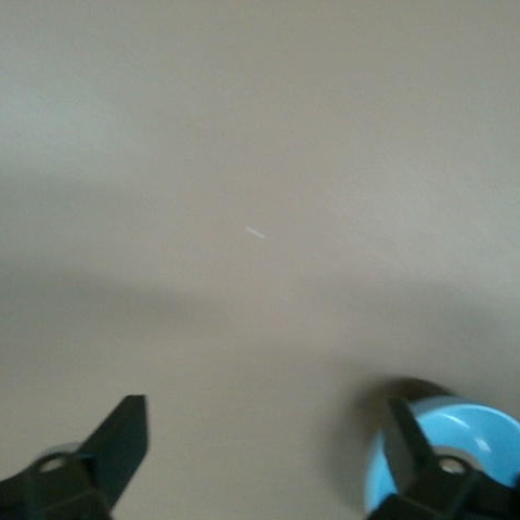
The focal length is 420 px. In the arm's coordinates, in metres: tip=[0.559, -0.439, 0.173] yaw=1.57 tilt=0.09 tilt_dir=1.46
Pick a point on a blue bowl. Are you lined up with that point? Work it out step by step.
Blue bowl: at (483, 440)
Where the gripper would land: (259, 322)
Offset right in the picture ~ 0.167 m
Offset up in the picture ~ -0.090 m
Picture right, in the arm's axes = (cos(yaw), sin(yaw)) = (cos(1.57), sin(1.57)) = (0.001, 1.000)
Picture up, in the arm's axes = (-sin(yaw), cos(yaw)) = (-1.000, 0.001)
Move = offset right * picture right + offset up * picture up = 0.167 * (0.001, 1.000) + (-0.090) * (-1.000, 0.001) = (0.090, 0.167) m
Target = tip + move = (0.559, -0.439) + (0.090, 0.167) = (0.649, -0.272) m
Length of the move = sqrt(0.090**2 + 0.167**2) = 0.190 m
Lined up (within 0.02 m)? 0.190 >= 0.02, so no
